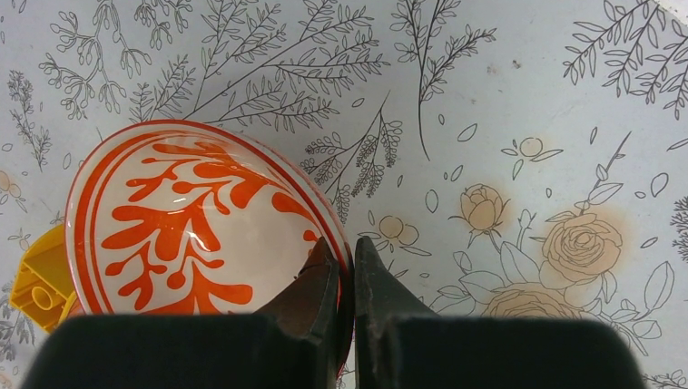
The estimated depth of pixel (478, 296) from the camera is 0.166 m.
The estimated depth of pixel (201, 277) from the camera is 0.169 m.
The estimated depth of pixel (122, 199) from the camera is 0.150 m.
